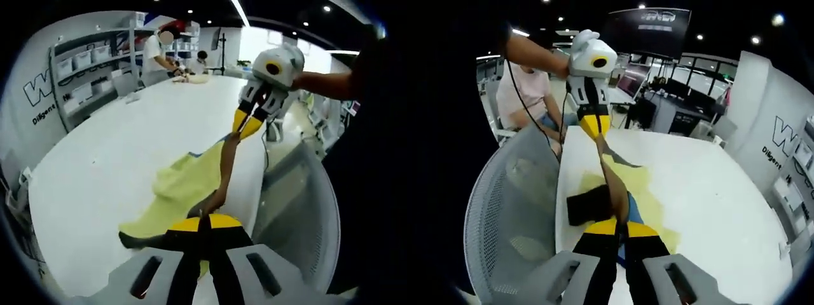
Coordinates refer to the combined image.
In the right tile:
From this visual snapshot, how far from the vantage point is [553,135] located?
82.7cm

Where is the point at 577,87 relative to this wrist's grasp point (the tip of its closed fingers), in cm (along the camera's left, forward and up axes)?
(8.0, 7.1, 17.6)

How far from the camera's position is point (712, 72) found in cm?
249.6

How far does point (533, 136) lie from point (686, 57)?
5.37 metres

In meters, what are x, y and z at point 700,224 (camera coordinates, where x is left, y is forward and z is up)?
(-0.254, 0.321, -0.202)

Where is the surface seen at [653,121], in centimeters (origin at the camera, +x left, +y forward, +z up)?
(-72.7, 261.3, 76.0)

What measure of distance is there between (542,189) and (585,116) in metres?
0.22

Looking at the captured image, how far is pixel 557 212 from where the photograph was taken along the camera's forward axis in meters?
0.28

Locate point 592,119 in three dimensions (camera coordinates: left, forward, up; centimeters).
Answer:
(4.1, 20.5, 6.3)

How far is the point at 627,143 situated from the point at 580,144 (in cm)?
20.7

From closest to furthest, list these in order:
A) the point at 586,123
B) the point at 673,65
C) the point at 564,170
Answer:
the point at 586,123 → the point at 564,170 → the point at 673,65

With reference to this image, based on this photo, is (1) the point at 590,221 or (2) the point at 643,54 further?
(2) the point at 643,54

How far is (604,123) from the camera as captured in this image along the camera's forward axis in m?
0.22

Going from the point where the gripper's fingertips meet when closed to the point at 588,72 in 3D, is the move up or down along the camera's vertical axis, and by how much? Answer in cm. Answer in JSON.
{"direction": "up", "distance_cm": 20.6}

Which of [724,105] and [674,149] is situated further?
[724,105]

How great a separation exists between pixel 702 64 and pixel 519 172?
4.81 m

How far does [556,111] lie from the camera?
37.72 inches

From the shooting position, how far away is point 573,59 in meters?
0.17

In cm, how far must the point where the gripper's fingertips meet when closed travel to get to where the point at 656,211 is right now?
25.5

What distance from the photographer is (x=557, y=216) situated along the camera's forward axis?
10.96 inches

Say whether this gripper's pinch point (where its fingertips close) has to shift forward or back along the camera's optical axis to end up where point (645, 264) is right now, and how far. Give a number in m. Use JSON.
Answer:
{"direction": "back", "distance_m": 0.077}

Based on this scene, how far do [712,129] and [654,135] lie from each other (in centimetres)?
207.0

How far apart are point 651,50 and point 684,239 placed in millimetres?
825

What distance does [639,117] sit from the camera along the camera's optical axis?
9.419 ft

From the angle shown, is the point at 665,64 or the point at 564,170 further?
the point at 665,64

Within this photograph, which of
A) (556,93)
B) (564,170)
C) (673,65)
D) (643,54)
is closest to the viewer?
(564,170)

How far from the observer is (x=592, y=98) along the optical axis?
0.721 ft
